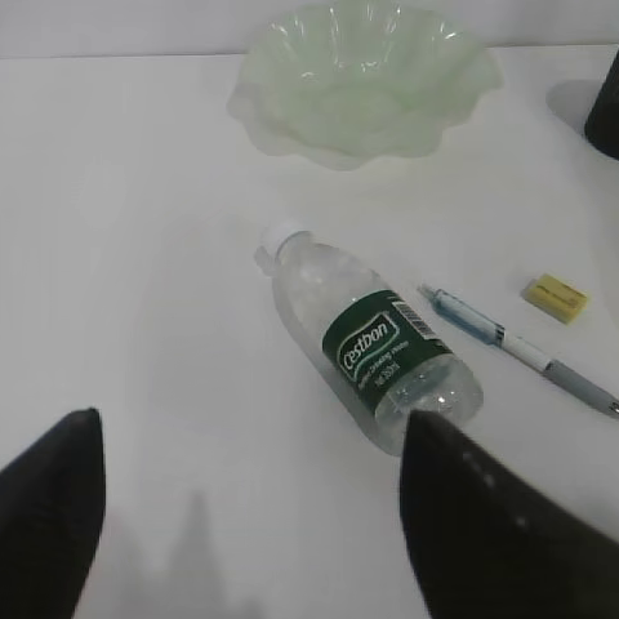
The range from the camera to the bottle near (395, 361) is 0.35 m.
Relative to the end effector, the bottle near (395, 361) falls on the right.
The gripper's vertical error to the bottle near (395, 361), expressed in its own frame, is 0.09 m down.
